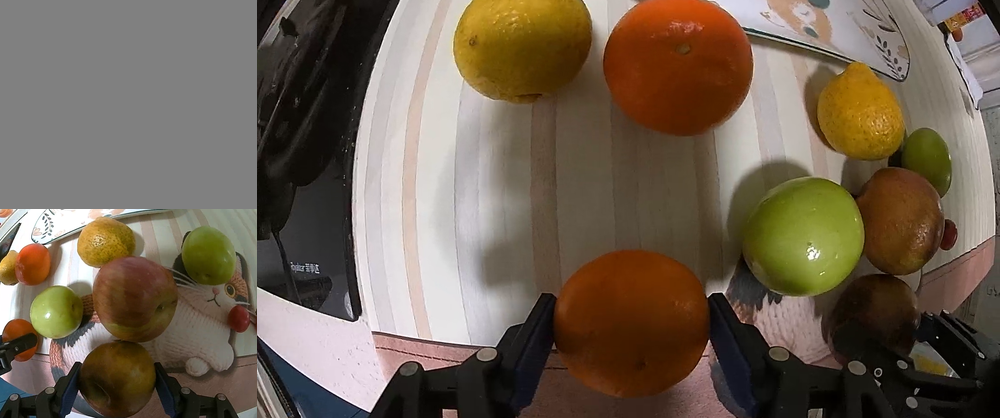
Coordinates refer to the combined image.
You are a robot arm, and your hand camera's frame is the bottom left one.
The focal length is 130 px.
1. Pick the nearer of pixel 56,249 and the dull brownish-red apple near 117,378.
the dull brownish-red apple near 117,378
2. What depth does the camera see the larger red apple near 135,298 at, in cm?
7.3 cm
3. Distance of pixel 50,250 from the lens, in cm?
17.7 cm
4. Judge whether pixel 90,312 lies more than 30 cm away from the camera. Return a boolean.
false
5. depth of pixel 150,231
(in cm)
14.2 cm
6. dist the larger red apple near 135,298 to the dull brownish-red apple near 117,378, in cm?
5.1 cm
